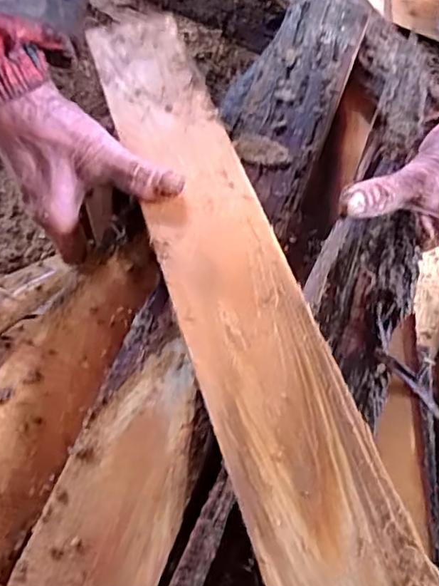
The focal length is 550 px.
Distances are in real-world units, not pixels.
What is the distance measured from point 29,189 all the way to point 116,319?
0.099m

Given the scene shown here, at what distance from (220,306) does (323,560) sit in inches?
5.37

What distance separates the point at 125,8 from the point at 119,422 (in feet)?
1.511

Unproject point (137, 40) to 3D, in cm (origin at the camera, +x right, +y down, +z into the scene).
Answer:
(-6.5, -20.7, 43.7)

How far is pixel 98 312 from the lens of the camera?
37.3cm

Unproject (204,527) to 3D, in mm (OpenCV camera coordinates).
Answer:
(-6, 123, 316)

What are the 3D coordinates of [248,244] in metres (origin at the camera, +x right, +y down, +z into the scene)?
(0.019, -0.032, 0.338)

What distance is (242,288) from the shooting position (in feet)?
1.064

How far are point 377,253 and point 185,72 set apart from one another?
7.93 inches

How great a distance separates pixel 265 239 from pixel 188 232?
49mm

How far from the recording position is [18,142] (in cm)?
34.3

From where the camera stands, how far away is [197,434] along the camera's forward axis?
0.334m

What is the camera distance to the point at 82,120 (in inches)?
13.57

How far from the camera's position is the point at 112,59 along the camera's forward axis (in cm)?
43.0

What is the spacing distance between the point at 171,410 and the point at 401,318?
16.4 centimetres

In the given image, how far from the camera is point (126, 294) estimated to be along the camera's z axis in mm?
379

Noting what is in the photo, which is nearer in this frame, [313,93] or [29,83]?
[29,83]

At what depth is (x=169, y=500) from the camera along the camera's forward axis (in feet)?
1.059

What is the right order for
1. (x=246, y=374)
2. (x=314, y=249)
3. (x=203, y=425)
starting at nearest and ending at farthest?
(x=246, y=374)
(x=203, y=425)
(x=314, y=249)

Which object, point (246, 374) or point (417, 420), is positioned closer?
point (246, 374)

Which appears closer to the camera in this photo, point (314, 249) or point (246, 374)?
point (246, 374)

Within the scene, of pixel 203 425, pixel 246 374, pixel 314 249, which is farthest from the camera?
pixel 314 249

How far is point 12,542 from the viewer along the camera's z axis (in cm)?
33.4
